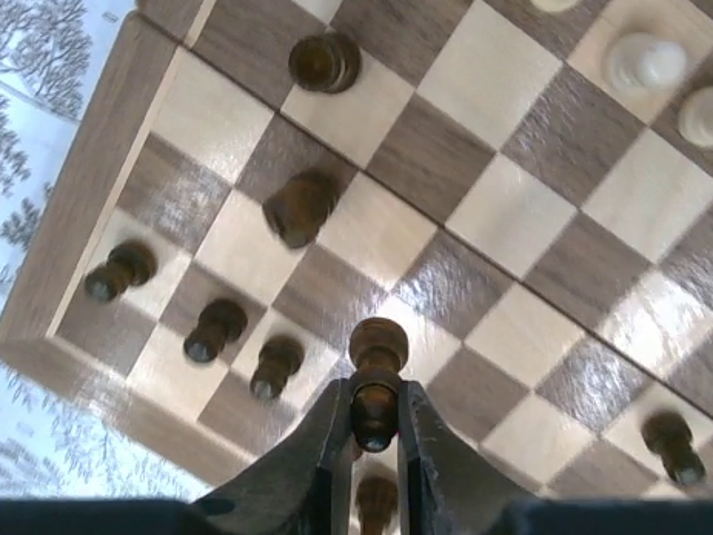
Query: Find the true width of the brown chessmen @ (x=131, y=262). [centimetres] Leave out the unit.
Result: 1.1
